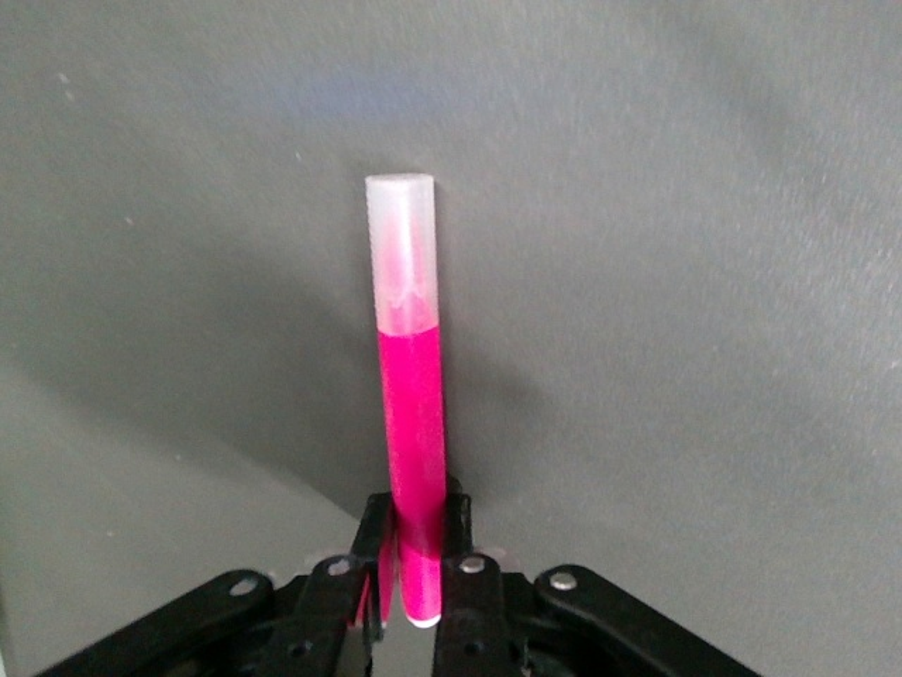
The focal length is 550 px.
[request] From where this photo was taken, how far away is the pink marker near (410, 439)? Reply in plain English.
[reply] The distance between the lens and the pink marker near (410, 439) is 13.4 centimeters.
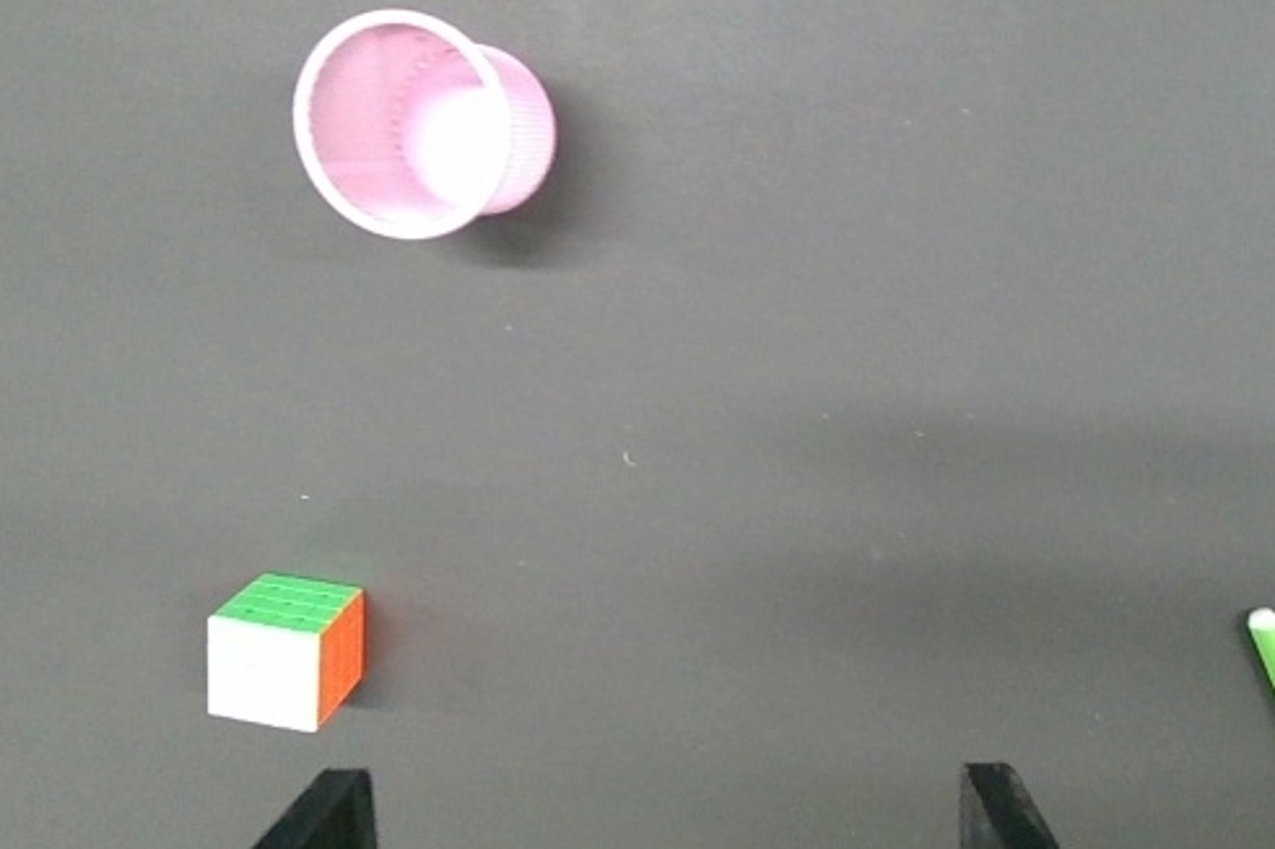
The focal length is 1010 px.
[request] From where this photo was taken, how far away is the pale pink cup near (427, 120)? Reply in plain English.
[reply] The distance between the lens and the pale pink cup near (427, 120) is 48.8 centimeters.
